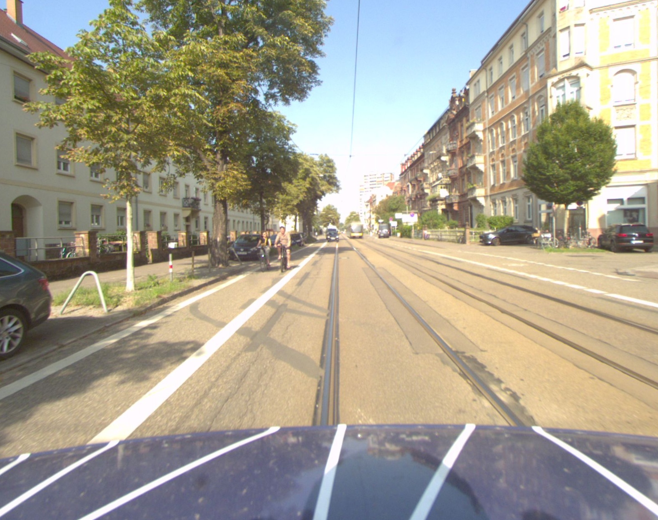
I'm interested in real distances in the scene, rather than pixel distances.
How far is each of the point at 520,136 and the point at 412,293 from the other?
31.0 m

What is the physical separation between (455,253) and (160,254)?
17.7m

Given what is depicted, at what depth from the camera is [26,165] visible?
62.0 feet

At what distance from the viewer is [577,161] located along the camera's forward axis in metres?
21.7

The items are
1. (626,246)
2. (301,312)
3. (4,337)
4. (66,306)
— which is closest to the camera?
(4,337)

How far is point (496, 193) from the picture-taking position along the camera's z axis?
129 feet

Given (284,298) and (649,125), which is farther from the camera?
(649,125)

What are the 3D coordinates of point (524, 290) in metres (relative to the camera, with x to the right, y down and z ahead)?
(5.03, 0.77, 9.61)

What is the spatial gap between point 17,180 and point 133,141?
1298 centimetres

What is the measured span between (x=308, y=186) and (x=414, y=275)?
32.3m

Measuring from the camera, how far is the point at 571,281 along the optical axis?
1108cm

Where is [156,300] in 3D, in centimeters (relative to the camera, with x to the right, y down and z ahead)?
(-400, 91, 909)

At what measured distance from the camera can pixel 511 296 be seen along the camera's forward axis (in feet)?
29.5

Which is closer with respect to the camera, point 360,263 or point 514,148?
point 360,263

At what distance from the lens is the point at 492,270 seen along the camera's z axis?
1423 cm

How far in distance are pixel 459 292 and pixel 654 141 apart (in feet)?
83.2

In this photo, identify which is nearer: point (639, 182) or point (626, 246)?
point (626, 246)

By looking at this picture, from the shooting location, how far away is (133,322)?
758cm

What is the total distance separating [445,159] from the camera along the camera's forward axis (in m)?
55.9

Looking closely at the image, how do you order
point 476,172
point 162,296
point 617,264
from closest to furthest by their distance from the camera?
point 162,296 → point 617,264 → point 476,172

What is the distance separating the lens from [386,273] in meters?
13.9

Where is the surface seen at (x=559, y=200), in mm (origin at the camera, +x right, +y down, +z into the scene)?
(14162, -3670, 22508)

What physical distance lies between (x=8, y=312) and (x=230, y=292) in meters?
5.91
